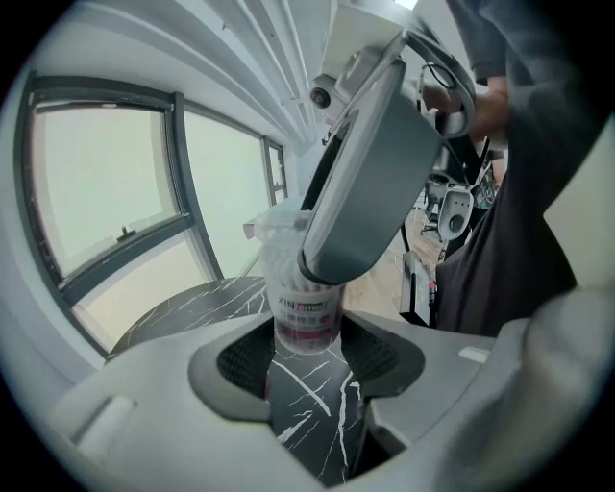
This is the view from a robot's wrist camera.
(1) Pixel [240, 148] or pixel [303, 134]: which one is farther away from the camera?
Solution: Pixel [303, 134].
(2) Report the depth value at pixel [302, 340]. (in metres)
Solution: 0.09 metres.
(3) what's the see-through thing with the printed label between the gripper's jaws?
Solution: it's a clear plastic container that looks like it holds cotton swabs.
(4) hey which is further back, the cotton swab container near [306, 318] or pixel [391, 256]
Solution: Pixel [391, 256].
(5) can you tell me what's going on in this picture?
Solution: a fisheye view shows a gripper around a clear labeled container over a dark marbled table, with another grey robot part reaching in, windows on the left and a person in dark clothes on the right.
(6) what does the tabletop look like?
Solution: black with white marble-like veins
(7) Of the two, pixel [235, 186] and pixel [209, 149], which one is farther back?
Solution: Pixel [235, 186].
